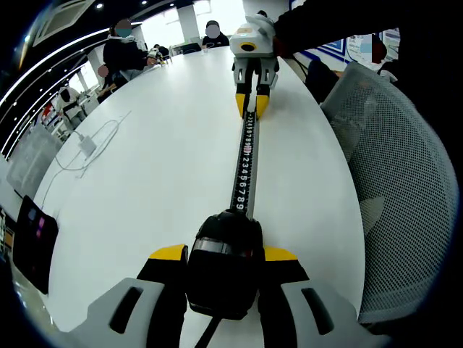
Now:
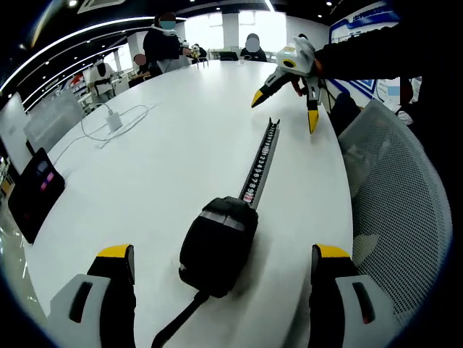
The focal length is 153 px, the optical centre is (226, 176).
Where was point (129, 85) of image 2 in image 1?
[99, 102]
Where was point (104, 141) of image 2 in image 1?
[82, 169]
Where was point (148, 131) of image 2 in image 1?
[123, 146]
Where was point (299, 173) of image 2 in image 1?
[291, 155]
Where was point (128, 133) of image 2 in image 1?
[104, 154]
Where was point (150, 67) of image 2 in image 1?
[115, 78]
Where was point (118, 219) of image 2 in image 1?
[116, 250]
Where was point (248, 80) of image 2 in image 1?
[215, 68]
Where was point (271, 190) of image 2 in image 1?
[265, 180]
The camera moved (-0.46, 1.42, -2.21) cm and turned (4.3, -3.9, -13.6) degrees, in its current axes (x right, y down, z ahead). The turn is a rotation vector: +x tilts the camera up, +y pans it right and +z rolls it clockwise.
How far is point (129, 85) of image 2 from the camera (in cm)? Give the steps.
In image 1: (99, 102)
Lens distortion: too large to triangulate
Depth ≈ 240.7 cm
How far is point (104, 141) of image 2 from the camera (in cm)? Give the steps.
In image 1: (82, 169)
Lens distortion: too large to triangulate
Depth ≈ 34.1 cm
